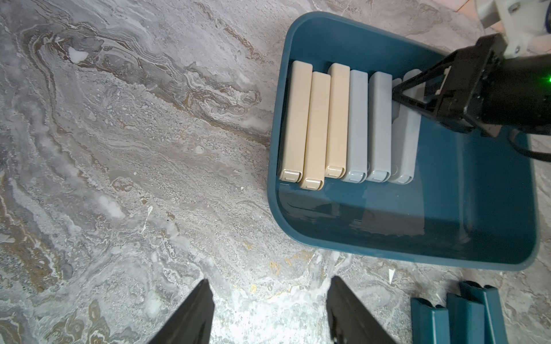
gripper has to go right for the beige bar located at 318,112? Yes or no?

Yes

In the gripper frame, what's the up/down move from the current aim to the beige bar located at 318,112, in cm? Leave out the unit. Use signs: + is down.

-4.4

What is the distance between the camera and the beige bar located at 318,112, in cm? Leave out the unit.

23.9

